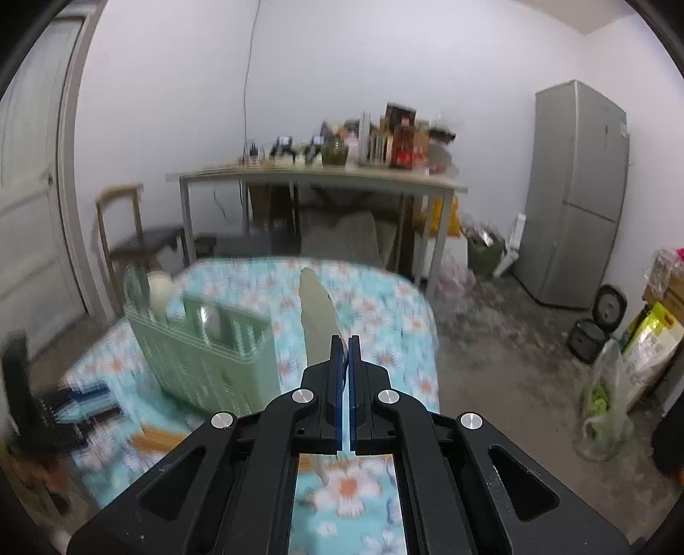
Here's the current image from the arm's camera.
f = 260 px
Taking depth into account, what's the distance between the surface at 526,242 and the surface at 187,367? -> 213 centimeters
What depth would a depth sensor at the camera report for the surface at 282,234? -> 125 centimeters
Depth estimate for the surface at 187,367, please. -> 21 centimeters
how far is it the surface at 282,234 to the surface at 483,344 -> 112 centimeters
What depth would a depth sensor at the camera report for the surface at 144,224? -> 120 centimeters
How far would I have to move to get from the surface at 520,340 to the surface at 336,74 in a straight line? -> 224 centimeters
